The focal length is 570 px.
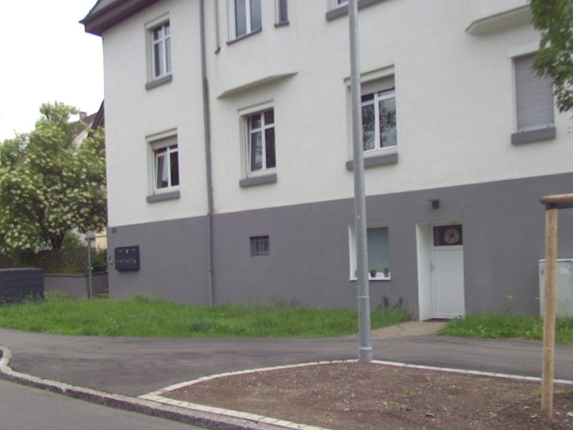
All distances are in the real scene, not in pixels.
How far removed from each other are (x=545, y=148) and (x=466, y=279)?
2.62 metres

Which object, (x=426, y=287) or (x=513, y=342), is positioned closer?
(x=513, y=342)

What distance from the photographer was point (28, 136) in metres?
20.3

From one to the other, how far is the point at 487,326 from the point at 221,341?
14.2ft

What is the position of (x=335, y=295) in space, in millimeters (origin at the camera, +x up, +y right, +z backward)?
(-1742, 1064, -12773)

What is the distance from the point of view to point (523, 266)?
34.2 feet

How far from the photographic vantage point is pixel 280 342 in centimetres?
871

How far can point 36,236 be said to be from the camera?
2018cm

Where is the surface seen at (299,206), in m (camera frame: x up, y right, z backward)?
(0.20, 0.27, -13.46)

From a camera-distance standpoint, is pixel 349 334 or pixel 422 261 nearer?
pixel 349 334

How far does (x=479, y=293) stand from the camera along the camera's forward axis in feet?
35.6

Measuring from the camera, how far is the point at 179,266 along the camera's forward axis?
1604 cm

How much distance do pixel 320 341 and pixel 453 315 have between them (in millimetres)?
3875

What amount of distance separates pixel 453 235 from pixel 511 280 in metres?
1.53

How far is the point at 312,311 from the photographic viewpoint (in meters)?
11.9

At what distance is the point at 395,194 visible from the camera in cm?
1198

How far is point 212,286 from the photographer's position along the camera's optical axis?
49.7 feet

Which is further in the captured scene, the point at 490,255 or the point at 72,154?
the point at 72,154

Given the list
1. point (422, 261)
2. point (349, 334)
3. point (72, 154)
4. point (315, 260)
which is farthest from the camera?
point (72, 154)

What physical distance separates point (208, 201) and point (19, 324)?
5698mm

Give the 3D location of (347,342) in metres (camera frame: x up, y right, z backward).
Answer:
(-1.84, 0.89, -8.49)

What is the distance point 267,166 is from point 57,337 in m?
8.76

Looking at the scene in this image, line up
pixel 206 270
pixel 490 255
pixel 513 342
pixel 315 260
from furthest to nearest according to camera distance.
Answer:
pixel 206 270 > pixel 315 260 > pixel 490 255 > pixel 513 342
